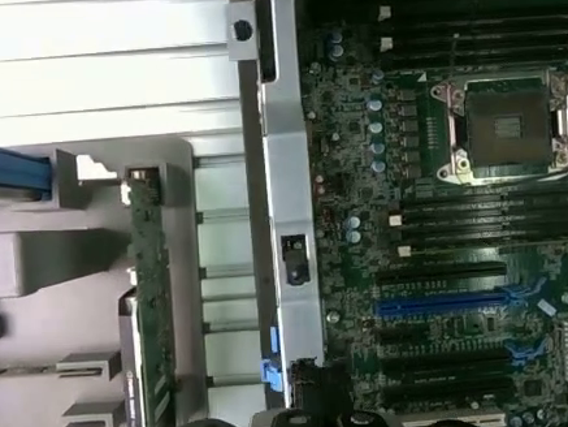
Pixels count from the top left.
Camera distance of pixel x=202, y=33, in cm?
37 centimetres
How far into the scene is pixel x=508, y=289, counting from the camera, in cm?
35 centimetres
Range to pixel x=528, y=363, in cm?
35 centimetres
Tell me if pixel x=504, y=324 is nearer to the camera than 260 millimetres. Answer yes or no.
No
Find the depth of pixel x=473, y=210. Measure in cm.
35 centimetres
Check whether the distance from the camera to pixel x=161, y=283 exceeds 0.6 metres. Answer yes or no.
No
